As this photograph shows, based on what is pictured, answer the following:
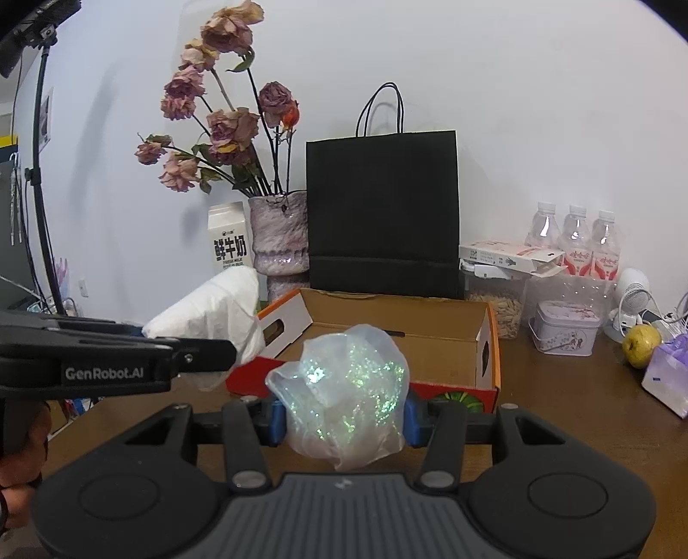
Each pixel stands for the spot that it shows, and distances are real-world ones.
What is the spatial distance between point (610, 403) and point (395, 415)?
1.243ft

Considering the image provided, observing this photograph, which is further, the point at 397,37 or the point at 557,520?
the point at 397,37

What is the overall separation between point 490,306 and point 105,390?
452mm

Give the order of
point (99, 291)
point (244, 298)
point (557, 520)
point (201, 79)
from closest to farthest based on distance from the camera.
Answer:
point (557, 520) < point (244, 298) < point (201, 79) < point (99, 291)

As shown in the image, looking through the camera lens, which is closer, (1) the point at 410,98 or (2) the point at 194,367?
(2) the point at 194,367

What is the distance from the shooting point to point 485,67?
399 mm

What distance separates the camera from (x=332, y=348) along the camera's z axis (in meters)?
0.124

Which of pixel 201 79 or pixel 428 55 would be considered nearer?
pixel 201 79

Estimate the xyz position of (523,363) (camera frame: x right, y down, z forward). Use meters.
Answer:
(0.258, 0.077, 0.406)

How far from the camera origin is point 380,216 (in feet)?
1.554

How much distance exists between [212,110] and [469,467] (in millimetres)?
842

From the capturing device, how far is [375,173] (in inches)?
17.83

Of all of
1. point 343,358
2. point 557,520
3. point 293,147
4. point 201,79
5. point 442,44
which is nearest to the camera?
point 557,520

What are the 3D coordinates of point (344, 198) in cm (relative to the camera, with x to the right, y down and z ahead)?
(-0.1, -17.7, 48.7)

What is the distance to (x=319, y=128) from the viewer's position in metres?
0.555

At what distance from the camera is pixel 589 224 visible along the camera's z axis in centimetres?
42.8

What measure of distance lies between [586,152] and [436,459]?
0.603m

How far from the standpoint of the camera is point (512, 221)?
496 mm

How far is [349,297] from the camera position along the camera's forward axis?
1.734 ft

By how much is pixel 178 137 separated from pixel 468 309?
810mm

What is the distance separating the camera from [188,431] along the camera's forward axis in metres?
0.075

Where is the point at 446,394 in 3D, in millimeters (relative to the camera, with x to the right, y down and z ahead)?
(93, 77, 276)

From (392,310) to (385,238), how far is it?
0.375 ft
